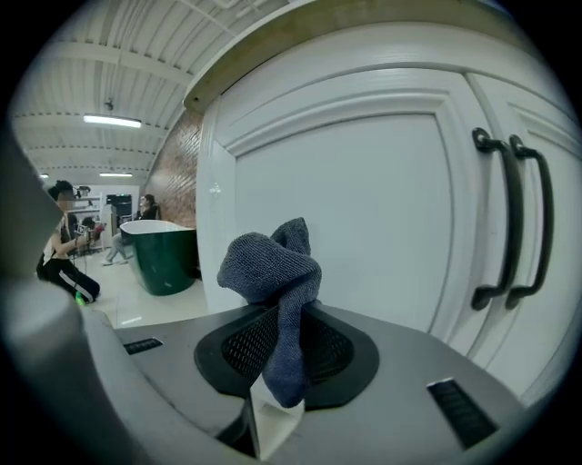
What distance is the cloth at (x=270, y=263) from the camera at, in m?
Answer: around 0.087 m
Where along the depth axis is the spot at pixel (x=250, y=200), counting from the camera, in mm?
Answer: around 143 mm
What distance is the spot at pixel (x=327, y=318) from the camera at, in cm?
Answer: around 7.3 cm
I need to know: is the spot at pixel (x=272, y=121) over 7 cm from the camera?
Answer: yes
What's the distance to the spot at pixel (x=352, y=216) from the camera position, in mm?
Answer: around 96 mm
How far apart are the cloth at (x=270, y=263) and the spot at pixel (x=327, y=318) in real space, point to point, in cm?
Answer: around 4.9 cm
